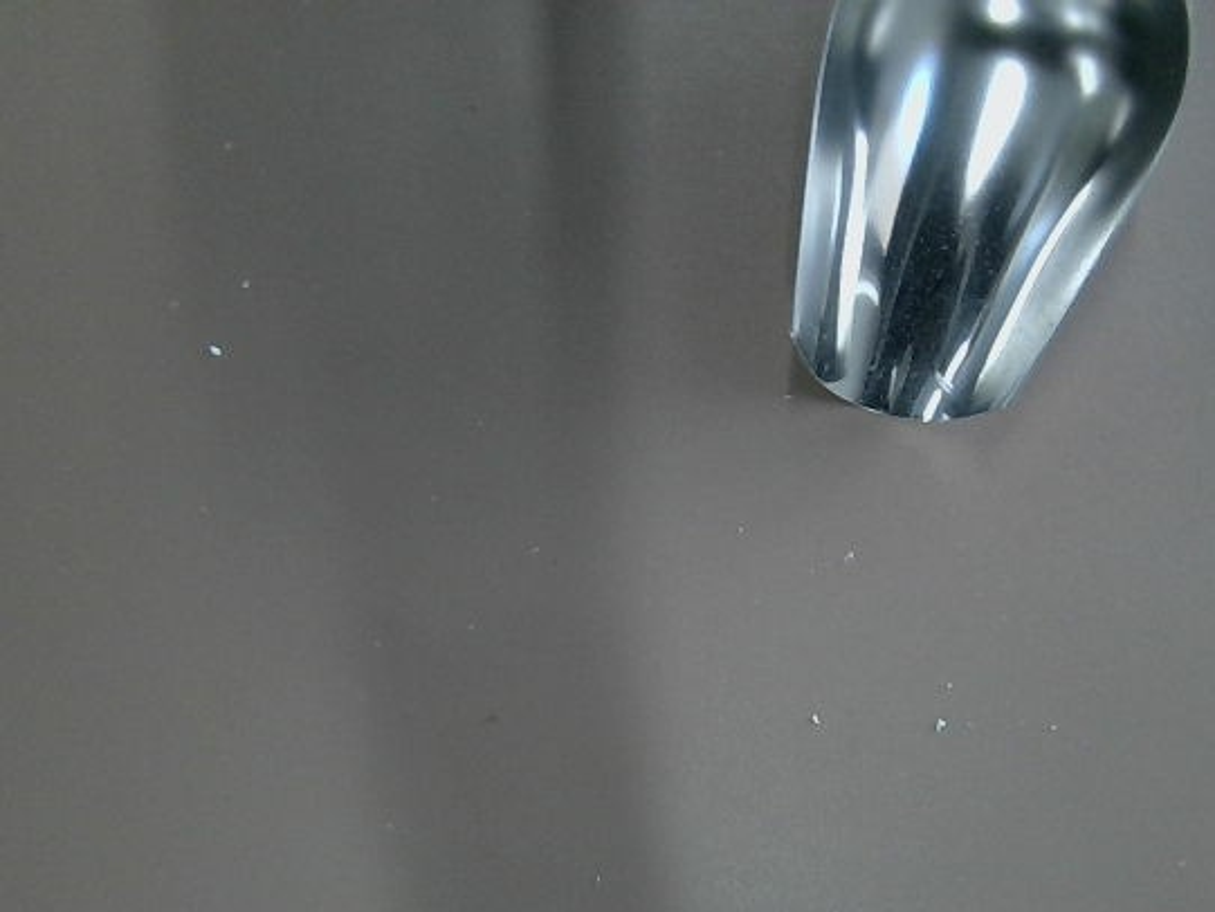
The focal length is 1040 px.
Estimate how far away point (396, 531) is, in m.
0.337
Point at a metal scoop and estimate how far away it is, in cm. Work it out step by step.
Pixel: (991, 133)
Edges: (806, 181), (1121, 219)
Span in pixels = sqrt((1121 - 806)^2 + (219 - 181)^2) = 317 px
True span: about 9.1 cm
Distance from the camera = focal length * true span / span in pixels = 1040 * 9.1 / 317 = 29.9 cm
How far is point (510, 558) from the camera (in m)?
0.337
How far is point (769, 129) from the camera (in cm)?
32.0
